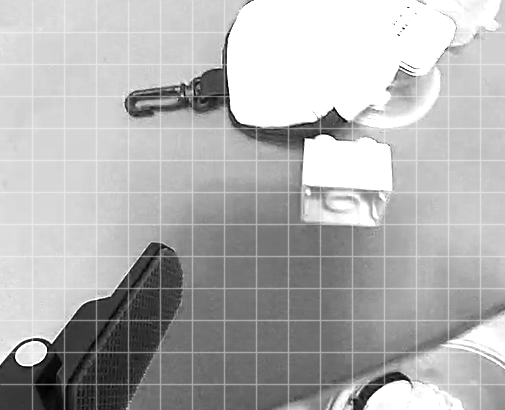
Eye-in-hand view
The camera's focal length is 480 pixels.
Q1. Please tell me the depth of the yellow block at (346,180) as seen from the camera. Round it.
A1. Seen from the camera, the yellow block at (346,180) lies at a depth of 17 cm.

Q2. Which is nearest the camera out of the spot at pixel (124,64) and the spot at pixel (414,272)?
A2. Of the spot at pixel (124,64) and the spot at pixel (414,272), nearest the camera position is the spot at pixel (414,272).

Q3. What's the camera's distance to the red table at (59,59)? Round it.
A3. From the viewpoint of this photo, the red table at (59,59) is 24 cm away.

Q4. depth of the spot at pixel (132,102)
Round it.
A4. The distance between the camera and the spot at pixel (132,102) comes out to 22 cm.

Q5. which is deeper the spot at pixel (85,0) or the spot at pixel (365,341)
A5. Depth comparison of the spot at pixel (85,0) and the spot at pixel (365,341): the farther is the spot at pixel (85,0).

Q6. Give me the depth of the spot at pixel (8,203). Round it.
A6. The distance from the camera to the spot at pixel (8,203) is 20 cm.

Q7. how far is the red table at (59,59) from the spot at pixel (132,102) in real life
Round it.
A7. The distance from the spot at pixel (132,102) to the red table at (59,59) is 6 cm.

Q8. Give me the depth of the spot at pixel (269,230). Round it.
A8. The spot at pixel (269,230) sits 19 cm from the camera.

